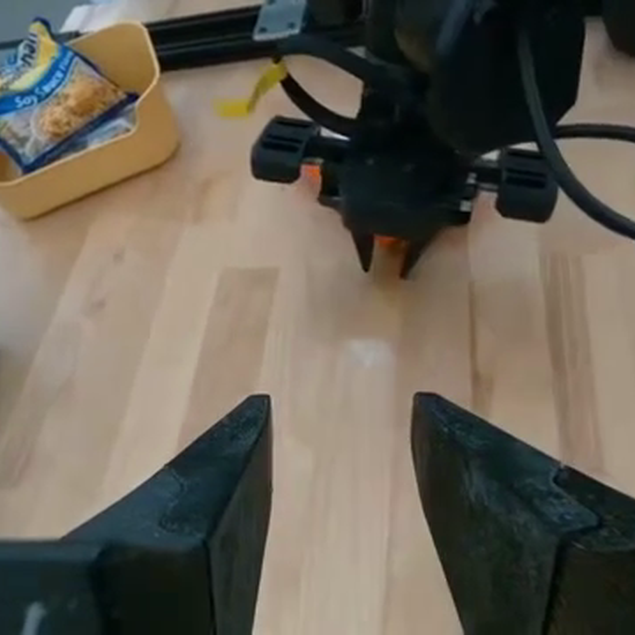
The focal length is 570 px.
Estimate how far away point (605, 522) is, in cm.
5.9
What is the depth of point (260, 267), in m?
0.45
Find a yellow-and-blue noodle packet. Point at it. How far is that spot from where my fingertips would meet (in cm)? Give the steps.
Where the fingertips would meet: at (348, 422), depth ≈ 11.0 cm
Yellow-and-blue noodle packet: at (34, 106), depth ≈ 50.3 cm
Forward = object depth − fingertip depth = 50.3 − 11.0 = 39.3 cm
Right of the fingertips ≈ -24.1 cm
Down from the fingertips ≈ -21.1 cm
Total distance = √(forward² + right² + down²) = √(39.3² + (-24.1)² + (-21.1)²) = 50.7 cm
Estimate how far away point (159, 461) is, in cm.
37.4
